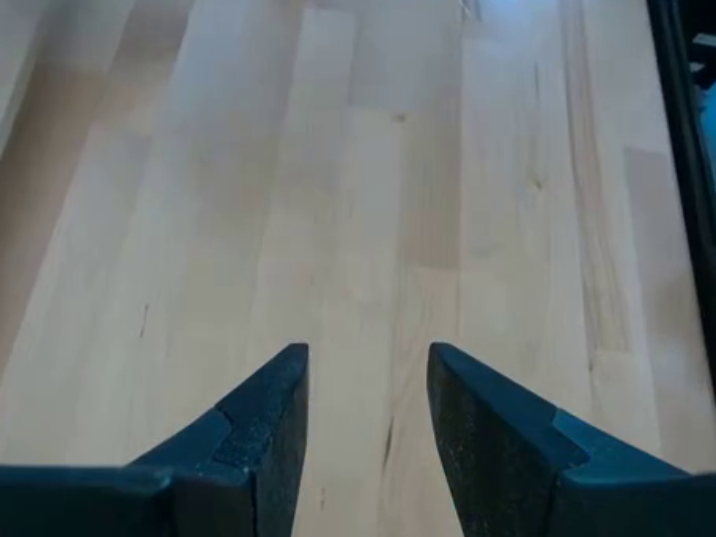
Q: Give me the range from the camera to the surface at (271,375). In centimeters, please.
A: 8.6
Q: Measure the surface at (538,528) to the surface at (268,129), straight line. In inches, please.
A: 14.6
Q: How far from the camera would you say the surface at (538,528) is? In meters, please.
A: 0.064
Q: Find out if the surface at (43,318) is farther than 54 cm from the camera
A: no
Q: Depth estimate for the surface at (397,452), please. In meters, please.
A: 0.320
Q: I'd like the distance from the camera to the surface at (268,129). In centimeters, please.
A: 39.4
